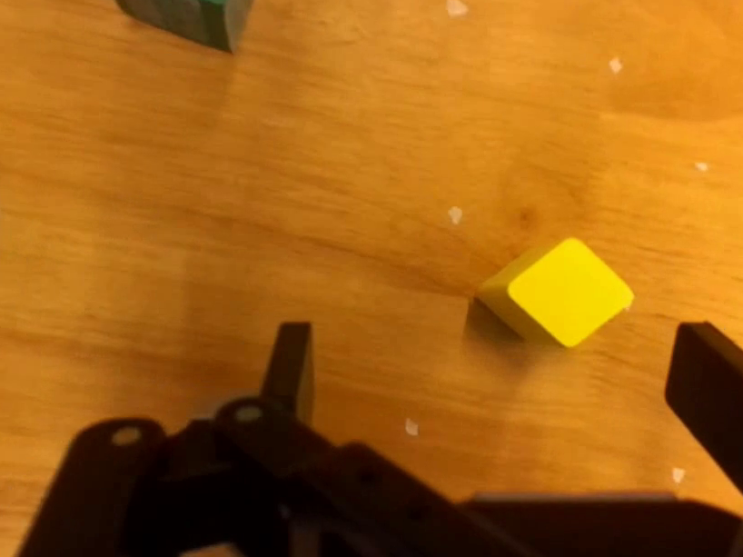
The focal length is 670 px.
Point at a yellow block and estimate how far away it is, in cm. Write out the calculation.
Location: (554, 294)
Edges: (512, 328), (601, 260)
Span in the image = √((601 − 512)² + (328 − 260)²) = 112 px
Physical span ≈ 3.7 cm
Distance from the camera = focal length × physical span / span in the image = 670 × 3.7 / 112 = 22.1 cm
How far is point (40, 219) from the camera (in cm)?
21.9
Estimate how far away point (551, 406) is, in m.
0.24
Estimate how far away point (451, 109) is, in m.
0.24
